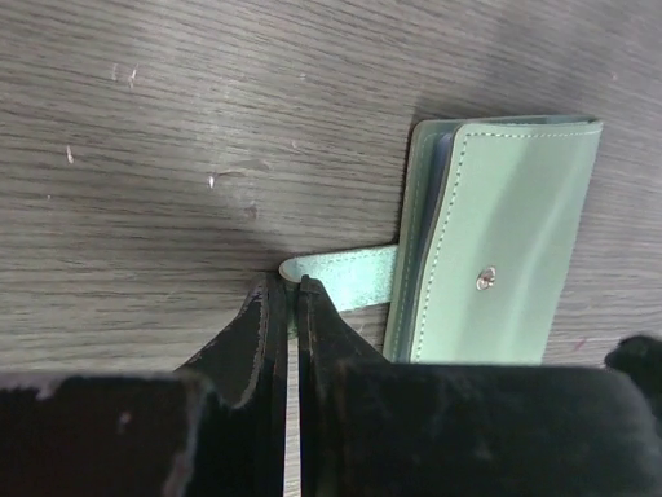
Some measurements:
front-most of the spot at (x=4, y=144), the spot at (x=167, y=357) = The spot at (x=4, y=144).
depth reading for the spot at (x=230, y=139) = 12.9 cm.
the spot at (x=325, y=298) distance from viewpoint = 12.5 cm.
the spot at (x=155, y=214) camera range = 12.7 cm.
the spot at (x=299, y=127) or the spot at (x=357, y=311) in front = The spot at (x=299, y=127).
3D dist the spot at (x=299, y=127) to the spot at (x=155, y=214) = 4.5 cm.
